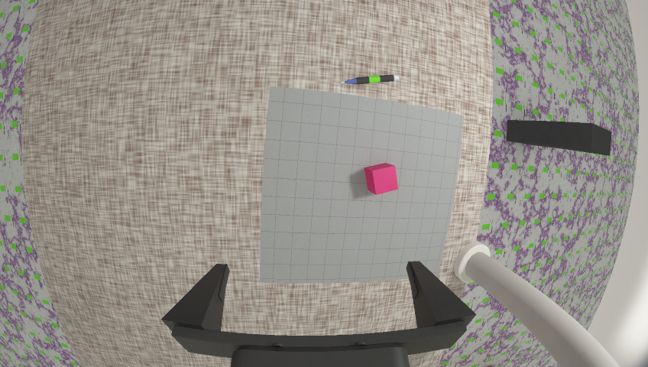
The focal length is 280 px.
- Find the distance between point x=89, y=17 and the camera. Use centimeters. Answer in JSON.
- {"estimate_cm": 30.5}
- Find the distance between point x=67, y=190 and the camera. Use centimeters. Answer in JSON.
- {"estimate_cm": 35.3}
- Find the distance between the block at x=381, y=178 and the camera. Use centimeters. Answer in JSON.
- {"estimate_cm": 41.6}
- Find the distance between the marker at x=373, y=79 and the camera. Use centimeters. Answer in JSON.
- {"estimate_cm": 41.3}
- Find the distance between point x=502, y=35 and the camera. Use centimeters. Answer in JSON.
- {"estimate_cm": 137.3}
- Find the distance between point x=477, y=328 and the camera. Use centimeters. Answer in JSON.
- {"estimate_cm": 178.5}
